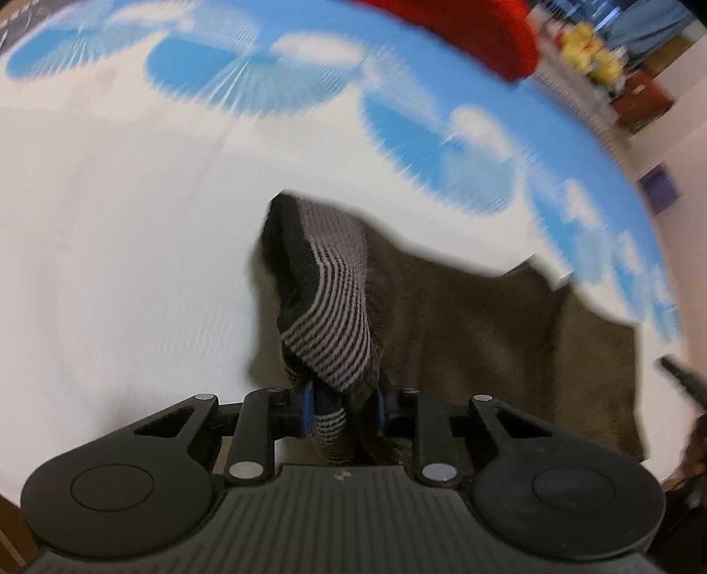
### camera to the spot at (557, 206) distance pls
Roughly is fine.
52 cm

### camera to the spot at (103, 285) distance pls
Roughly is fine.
20 cm

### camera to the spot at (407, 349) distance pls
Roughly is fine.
25 cm

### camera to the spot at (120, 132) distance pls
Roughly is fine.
25 cm

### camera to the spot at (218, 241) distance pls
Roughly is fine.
25 cm

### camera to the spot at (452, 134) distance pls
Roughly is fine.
45 cm

